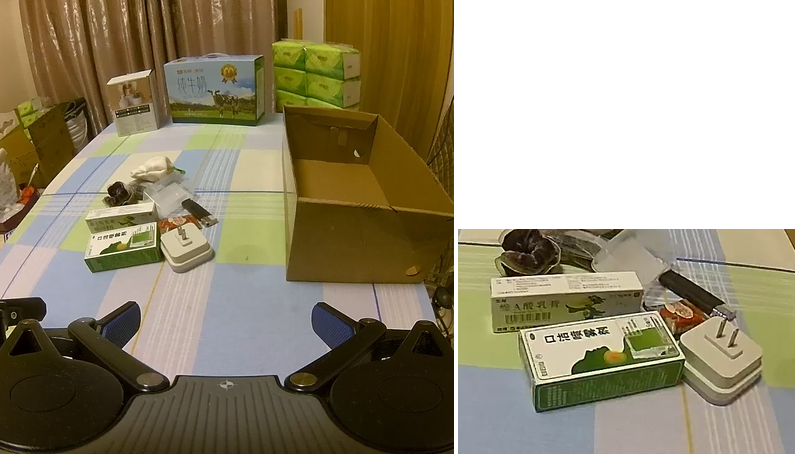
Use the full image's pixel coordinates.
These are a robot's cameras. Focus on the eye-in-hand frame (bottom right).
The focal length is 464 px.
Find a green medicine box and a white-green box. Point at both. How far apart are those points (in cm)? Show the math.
Green medicine box: pixel (600, 369), depth ≈ 33.3 cm
White-green box: pixel (567, 303), depth ≈ 38.1 cm
Gap in the image plane ≈ 6.2 cm
Depth gap = 38.1 − 33.3 = 4.8 cm
Distance = √(gap in the image plane² + depth gap²) = √(6.2² + 4.8²) = 7.8 cm
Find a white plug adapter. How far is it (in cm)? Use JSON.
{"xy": [722, 365], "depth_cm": 35.2}
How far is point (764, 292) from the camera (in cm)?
47.0
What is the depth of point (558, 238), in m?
0.451
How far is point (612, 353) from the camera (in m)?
0.343
